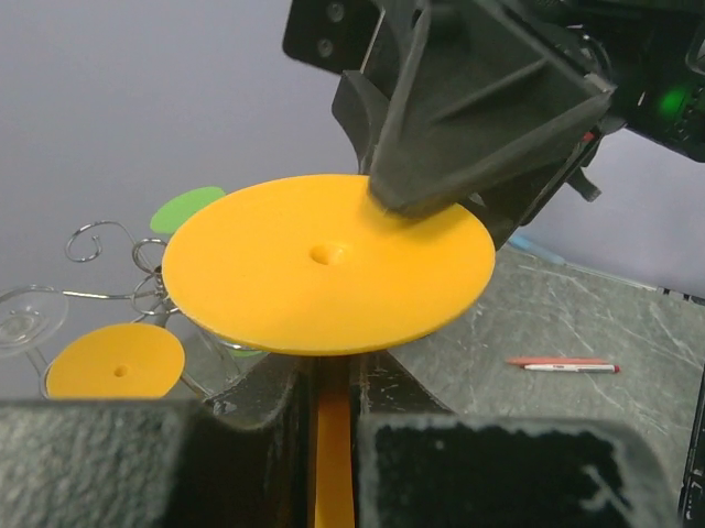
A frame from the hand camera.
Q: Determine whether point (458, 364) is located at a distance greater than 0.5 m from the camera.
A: yes
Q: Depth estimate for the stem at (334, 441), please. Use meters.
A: 0.099 m
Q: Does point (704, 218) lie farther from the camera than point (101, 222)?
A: yes
